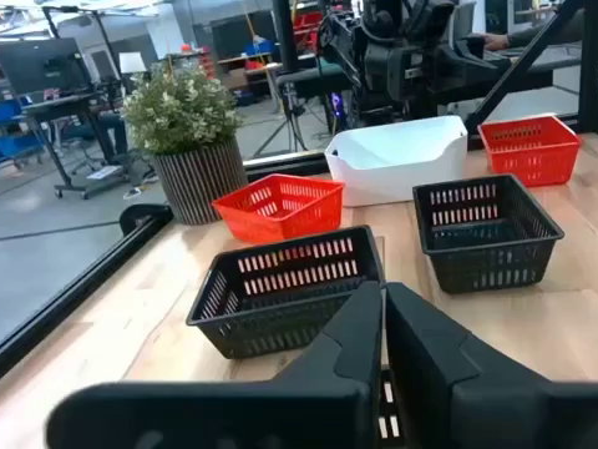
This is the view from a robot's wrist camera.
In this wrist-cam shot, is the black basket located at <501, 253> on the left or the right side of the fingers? Right
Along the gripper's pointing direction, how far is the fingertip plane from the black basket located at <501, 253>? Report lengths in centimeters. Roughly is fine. 23 cm
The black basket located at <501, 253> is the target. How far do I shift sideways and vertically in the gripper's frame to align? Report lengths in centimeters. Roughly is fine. Right by 13 cm, down by 9 cm
